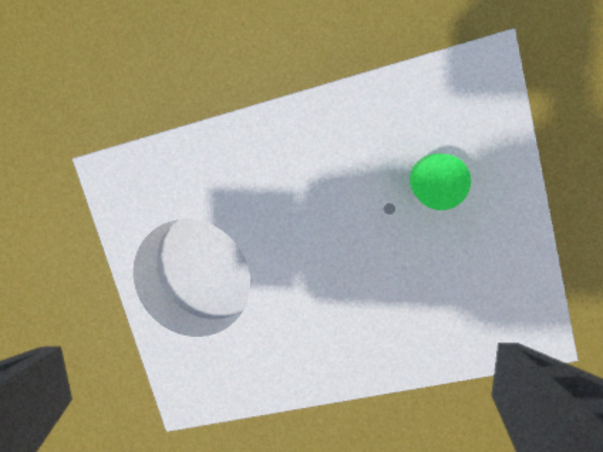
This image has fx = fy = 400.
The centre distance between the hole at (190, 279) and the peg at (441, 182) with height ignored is 10.4 centimeters.
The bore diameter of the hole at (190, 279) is 5.0 centimeters.
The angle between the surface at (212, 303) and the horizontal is 0 deg.
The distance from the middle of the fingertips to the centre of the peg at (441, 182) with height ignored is 5.7 centimeters.
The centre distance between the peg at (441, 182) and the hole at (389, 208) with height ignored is 2.0 centimeters.
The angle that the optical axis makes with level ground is 75 deg.
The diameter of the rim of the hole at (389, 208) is 0.4 centimeters.
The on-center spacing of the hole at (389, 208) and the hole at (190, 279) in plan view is 8.5 centimeters.
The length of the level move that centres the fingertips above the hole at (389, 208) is 3.7 centimeters.
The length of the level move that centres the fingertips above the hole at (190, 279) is 5.4 centimeters.
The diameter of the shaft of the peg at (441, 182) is 1.8 centimeters.
